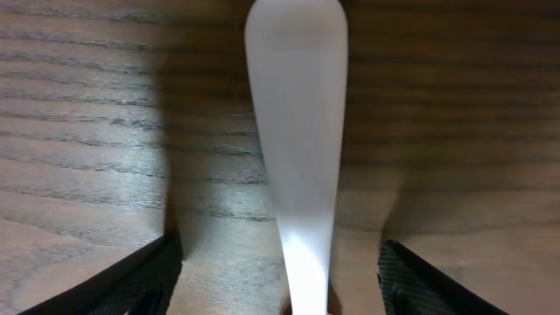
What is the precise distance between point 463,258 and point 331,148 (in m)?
0.071

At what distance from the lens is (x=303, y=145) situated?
7.7cm

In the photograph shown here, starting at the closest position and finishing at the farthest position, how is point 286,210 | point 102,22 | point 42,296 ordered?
point 102,22
point 286,210
point 42,296

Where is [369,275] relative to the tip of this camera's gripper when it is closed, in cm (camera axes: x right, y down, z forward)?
(3.5, 1.0, 1.1)

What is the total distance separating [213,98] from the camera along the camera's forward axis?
0.241 ft

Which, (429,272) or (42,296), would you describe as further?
(42,296)

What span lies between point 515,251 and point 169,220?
0.122m

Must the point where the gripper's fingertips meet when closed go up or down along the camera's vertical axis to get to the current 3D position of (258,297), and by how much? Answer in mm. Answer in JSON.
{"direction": "down", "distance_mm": 21}

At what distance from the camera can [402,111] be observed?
2.98 inches

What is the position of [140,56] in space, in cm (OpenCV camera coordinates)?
(-3.3, -2.4, 6.8)

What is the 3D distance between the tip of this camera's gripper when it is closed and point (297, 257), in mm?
7

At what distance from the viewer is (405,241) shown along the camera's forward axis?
98 millimetres

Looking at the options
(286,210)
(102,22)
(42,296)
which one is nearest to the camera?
(102,22)

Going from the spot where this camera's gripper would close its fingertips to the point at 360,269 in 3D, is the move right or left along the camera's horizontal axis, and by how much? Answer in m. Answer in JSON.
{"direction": "right", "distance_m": 0.031}

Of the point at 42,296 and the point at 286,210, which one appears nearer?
the point at 286,210

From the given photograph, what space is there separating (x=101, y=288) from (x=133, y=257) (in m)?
0.017

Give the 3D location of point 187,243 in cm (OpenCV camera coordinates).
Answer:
(-3.1, 3.0, 9.7)

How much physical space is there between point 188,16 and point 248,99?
0.023 metres

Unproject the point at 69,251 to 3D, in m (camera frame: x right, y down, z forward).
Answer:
(-0.072, 0.033, 0.098)

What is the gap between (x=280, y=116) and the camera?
0.073m

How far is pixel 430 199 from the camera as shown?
0.090 m

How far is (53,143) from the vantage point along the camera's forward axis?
78 mm

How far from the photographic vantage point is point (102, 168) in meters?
0.082

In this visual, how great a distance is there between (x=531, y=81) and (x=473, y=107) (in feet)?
0.047

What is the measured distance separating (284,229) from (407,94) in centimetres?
5.3

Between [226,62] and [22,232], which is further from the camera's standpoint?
[22,232]

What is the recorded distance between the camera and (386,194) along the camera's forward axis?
0.089 meters
